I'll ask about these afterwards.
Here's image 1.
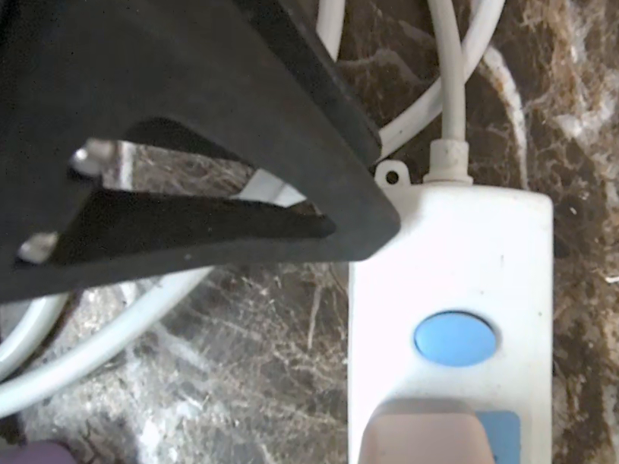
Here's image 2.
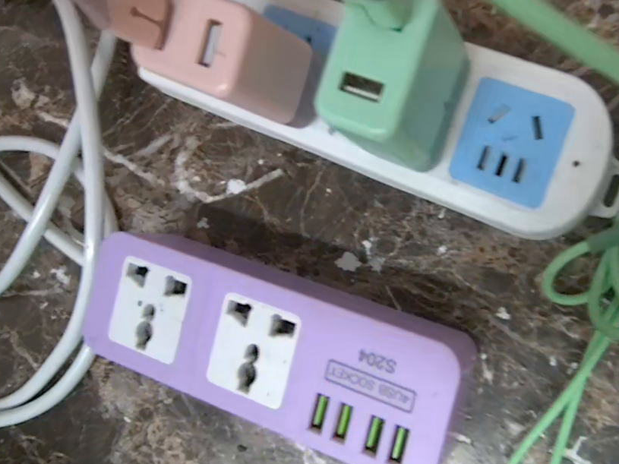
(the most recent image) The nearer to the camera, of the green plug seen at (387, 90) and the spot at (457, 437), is the green plug seen at (387, 90).
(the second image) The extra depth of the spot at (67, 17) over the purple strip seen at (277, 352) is 2.9 inches.
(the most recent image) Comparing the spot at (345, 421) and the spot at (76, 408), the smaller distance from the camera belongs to the spot at (345, 421).
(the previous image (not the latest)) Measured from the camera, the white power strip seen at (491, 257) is 4.6 inches away.
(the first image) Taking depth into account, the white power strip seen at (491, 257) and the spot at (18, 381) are 4.6 inches apart.
